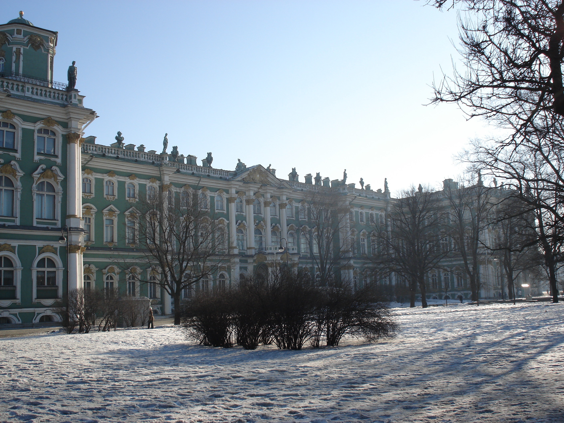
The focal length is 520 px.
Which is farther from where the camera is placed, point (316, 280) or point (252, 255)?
point (252, 255)

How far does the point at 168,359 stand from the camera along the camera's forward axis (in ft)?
40.6

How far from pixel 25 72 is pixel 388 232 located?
1359 inches

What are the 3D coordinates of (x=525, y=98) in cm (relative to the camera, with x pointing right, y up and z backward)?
(387, 179, -821)

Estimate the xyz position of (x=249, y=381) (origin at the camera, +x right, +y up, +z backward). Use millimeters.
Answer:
(-570, -2949, -8984)

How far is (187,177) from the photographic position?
50469 millimetres

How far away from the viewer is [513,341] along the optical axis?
13.2 metres

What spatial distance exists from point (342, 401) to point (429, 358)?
14.5 feet

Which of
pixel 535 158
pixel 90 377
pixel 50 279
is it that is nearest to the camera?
pixel 90 377

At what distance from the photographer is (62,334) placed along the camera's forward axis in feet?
72.3

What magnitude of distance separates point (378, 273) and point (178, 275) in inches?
771

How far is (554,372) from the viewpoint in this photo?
8.77m

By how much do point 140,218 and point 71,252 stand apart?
5852 millimetres

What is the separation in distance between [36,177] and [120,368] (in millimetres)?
25371

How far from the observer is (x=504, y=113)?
26.4ft

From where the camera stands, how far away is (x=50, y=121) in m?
33.3

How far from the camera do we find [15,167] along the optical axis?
3189 centimetres

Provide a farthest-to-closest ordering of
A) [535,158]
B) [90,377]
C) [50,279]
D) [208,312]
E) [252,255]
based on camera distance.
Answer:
[252,255], [50,279], [535,158], [208,312], [90,377]

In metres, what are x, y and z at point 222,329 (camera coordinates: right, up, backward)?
(-1.77, -3.50, -15.34)

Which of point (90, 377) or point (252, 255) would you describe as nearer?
point (90, 377)

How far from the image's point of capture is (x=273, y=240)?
188 ft

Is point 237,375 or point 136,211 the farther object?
point 136,211

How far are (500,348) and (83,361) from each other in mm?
9738
